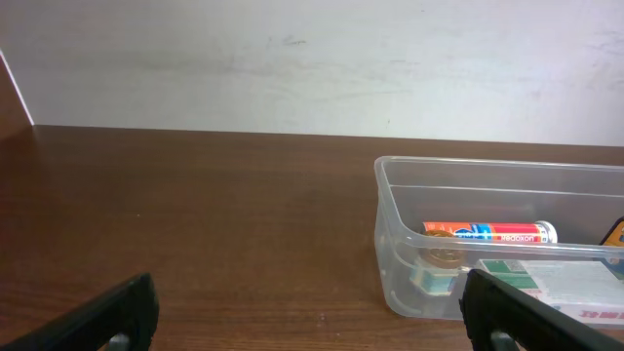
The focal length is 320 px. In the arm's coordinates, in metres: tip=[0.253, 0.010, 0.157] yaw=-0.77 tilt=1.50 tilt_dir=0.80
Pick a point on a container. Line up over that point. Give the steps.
Container: at (434, 189)
Spot straight below the gripper: below the picture
Gap right in the picture: about 0.139 m
Gap up in the picture: about 0.231 m
Picture right, in the arm's axes = (cos(yaw), sin(yaw)) = (cos(-0.77), sin(-0.77)) = (0.718, -0.696)
Picture up, in the arm's axes = (-sin(yaw), cos(yaw)) = (0.696, 0.718)
Move = gap right * picture right + gap up * picture up = 0.139 * (0.718, -0.696) + 0.231 * (0.696, 0.718) = (0.261, 0.069) m
Goal = tip + move = (0.253, 0.010) + (0.261, 0.069) = (0.514, 0.079) m
Length of the move = sqrt(0.261^2 + 0.069^2) = 0.270 m
Lined up already (within 0.02 m)? 0.270 >= 0.02, so no
